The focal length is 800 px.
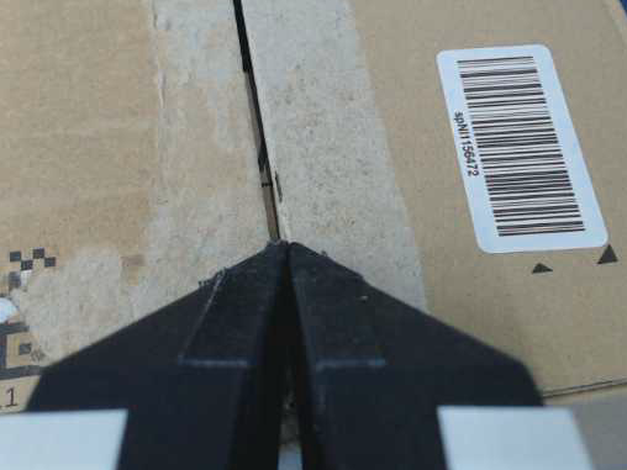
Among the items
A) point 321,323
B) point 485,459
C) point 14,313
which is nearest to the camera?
point 485,459

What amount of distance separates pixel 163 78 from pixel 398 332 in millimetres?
108

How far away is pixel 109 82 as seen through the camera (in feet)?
0.624

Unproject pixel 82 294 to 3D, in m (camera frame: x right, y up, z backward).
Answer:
(-0.047, -0.012, -0.161)

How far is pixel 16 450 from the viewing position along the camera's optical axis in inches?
3.09

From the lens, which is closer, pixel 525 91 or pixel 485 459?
pixel 485 459

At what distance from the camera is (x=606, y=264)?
15.9cm

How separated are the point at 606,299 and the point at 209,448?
100 mm

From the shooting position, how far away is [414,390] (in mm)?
89

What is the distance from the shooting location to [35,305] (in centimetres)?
16.0

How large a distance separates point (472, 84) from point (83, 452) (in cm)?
13.2

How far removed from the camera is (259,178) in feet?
0.577

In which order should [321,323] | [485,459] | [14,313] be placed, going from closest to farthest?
[485,459], [321,323], [14,313]

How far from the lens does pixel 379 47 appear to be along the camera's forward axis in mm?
189

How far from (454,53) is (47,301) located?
0.106 meters

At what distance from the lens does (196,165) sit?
0.585 feet

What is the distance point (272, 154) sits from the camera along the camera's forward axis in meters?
0.174

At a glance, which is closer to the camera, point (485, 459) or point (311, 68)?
point (485, 459)

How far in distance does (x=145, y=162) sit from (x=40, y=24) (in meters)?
0.052

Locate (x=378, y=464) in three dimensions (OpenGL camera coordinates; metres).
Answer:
(0.006, -0.023, -0.080)

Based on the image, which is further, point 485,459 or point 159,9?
point 159,9

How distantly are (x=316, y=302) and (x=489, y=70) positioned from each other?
0.089 metres

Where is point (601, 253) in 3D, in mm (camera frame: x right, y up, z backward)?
(57, -4, -160)
